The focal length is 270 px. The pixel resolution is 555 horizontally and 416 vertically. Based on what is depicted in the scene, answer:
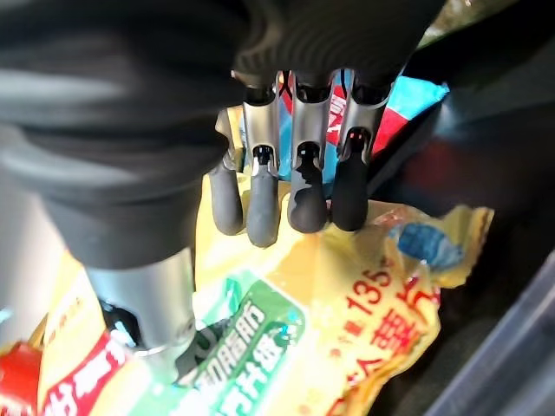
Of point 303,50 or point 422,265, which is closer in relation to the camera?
point 303,50

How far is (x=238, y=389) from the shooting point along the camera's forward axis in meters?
0.11

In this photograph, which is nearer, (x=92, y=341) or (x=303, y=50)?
(x=303, y=50)

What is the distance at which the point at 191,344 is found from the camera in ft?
0.37

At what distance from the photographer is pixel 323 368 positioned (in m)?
0.11

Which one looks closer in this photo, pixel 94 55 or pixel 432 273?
pixel 94 55

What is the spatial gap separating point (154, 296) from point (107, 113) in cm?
4.7

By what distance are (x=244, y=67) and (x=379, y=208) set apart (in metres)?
0.09

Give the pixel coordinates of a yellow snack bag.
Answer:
(348,295)

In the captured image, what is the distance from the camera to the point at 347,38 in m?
0.06

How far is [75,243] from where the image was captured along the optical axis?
6.0cm

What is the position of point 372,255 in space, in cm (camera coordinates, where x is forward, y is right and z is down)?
(11.2, 4.4, 1.4)

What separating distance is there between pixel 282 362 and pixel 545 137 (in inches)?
5.56

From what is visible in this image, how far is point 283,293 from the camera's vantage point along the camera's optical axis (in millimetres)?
115

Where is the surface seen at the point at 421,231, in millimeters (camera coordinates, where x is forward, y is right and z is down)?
(111, 63, 4)

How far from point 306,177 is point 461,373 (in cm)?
10.1

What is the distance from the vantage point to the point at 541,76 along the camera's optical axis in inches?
4.63

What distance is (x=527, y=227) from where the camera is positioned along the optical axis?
0.350ft
